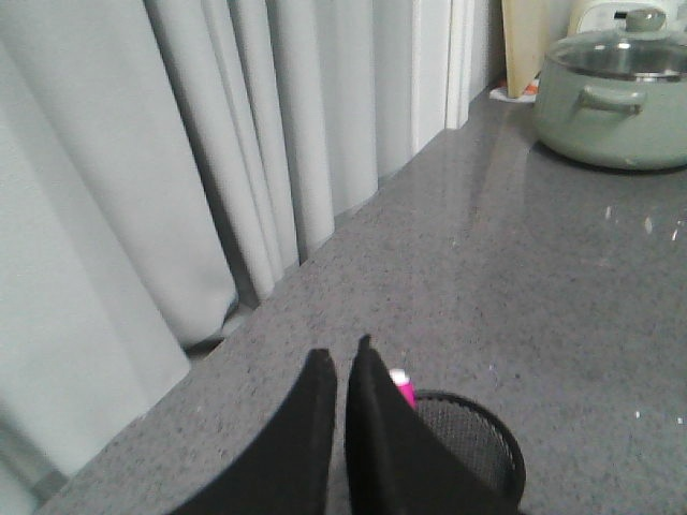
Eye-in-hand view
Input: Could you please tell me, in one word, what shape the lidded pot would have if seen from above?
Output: Round
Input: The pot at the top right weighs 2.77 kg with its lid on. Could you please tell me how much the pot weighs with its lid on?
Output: 2.77 kg
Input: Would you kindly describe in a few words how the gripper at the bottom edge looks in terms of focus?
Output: Dark and blurry
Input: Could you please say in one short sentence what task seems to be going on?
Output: The gripper seems to be reaching towards or into a black, round-rimmed container.
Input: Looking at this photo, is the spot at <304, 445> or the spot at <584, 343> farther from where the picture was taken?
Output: The spot at <584, 343>.
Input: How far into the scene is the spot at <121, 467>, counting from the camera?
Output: ~39.1 centimeters.
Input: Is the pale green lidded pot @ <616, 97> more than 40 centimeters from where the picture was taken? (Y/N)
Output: Y.
